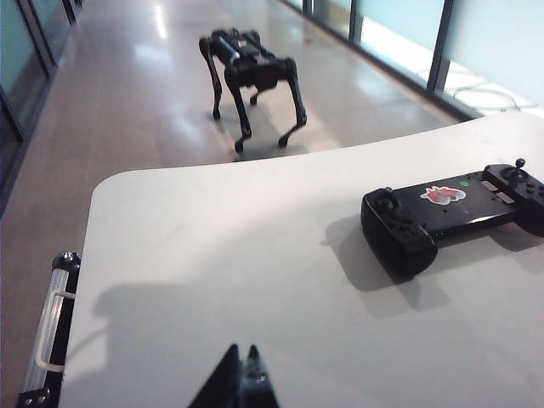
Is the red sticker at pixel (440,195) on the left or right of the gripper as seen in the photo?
right
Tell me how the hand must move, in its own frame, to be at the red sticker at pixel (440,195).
right 7.6 inches; down 5.1 inches; forward 13.2 inches
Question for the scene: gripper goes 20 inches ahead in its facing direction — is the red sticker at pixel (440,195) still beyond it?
no
